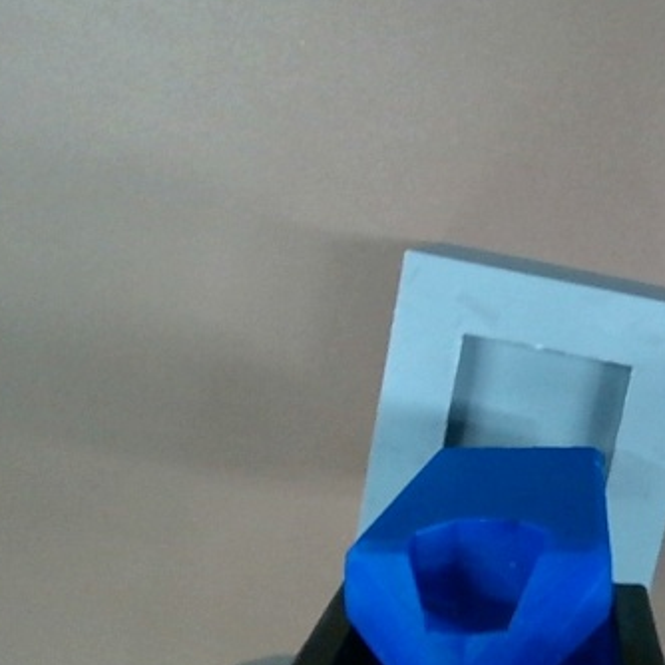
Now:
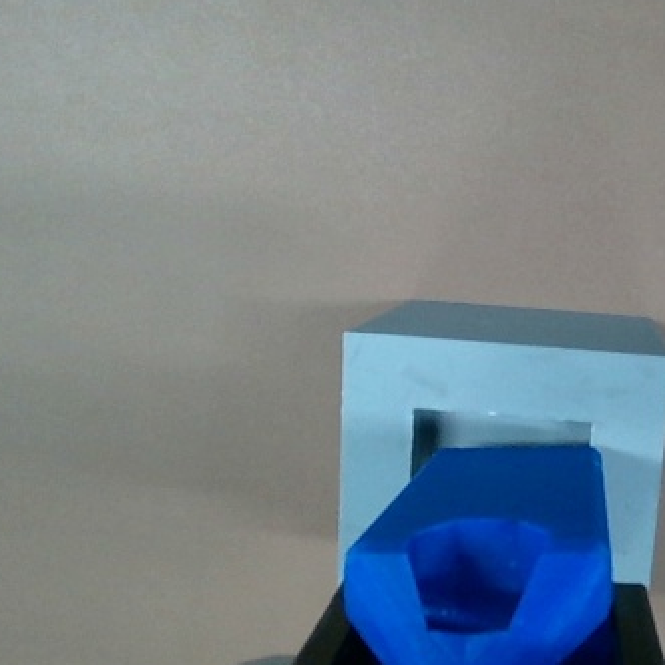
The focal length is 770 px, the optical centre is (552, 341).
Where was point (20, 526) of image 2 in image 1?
[0, 428]
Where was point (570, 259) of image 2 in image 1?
[600, 222]
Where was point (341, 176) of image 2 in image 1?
[387, 111]
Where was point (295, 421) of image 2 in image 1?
[307, 349]
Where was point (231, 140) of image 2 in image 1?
[281, 60]
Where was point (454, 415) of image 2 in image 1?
[501, 346]
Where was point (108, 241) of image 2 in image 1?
[137, 145]
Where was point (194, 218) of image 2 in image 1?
[231, 132]
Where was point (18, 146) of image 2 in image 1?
[55, 34]
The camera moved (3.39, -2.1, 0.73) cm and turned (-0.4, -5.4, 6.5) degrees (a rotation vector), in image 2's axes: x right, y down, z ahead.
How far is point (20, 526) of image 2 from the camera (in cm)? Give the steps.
Match in image 1: (0, 428)
Lens distortion: too large to triangulate
Depth by eye ≈ 30.7 cm
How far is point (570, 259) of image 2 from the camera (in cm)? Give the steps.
Match in image 1: (600, 222)
Lens distortion: small
With the camera's turn undone = (600, 222) rotated by (0.4, 5.4, -6.5) degrees = (659, 206)
Parallax in x = 659 - 570 = 89 px
Pixels from centre = 659 - 552 = 107 px
Depth = (focal length · move right - pixels from centre · move ahead) / parallax = (770 · 3.39 - 107 · 0.73) / 89 = (2610.3 - 78.11) / 89 = 2532.19 / 89 = 28.5 cm
